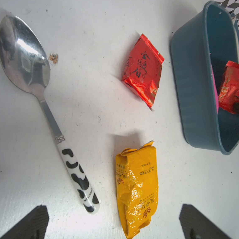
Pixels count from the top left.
Looking at the yellow tea bag @ (136, 190) and the spoon @ (28, 66), what sits nearer the lens is the spoon.
Looking at pixel (166, 182) and pixel (196, 175), what sits nearer the lens is pixel (166, 182).
Looking at the red tea bag @ (235, 85) and pixel (49, 41), what sits nearer the lens is pixel (49, 41).
Looking at pixel (162, 96) and pixel (108, 74), what sits nearer the lens is pixel (108, 74).
Looking at pixel (45, 107) and pixel (69, 64), what sits nearer the lens is pixel (45, 107).
The distance from the spoon @ (28, 66) to the yellow tea bag @ (136, 190) is 6.6 in.
The Euclidean distance from pixel (162, 96) to pixel (196, 175) measures 7.9 in.
